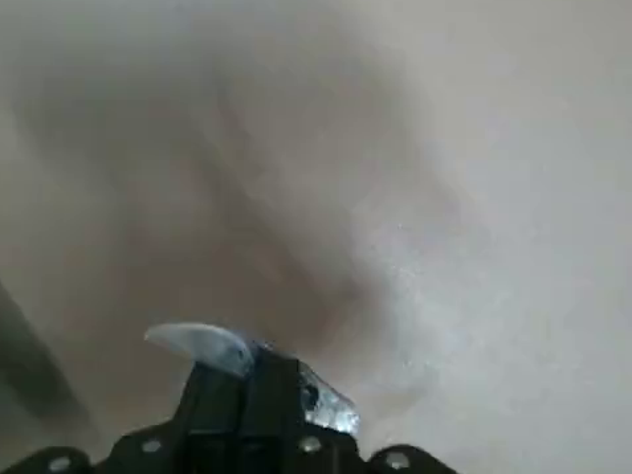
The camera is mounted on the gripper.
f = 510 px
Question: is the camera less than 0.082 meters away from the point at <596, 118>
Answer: No.

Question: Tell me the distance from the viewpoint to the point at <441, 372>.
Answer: 0.175 meters or so.

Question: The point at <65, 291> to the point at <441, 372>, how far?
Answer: Just about 0.129 meters.

